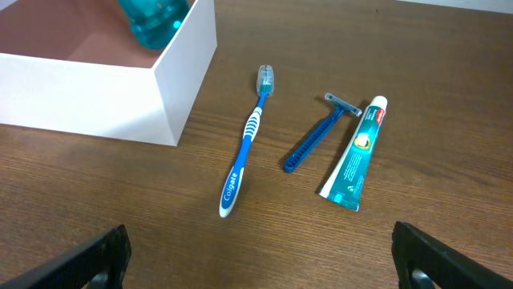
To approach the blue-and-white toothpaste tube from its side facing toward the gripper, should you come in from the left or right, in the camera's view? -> left
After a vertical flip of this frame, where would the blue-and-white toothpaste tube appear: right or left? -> right
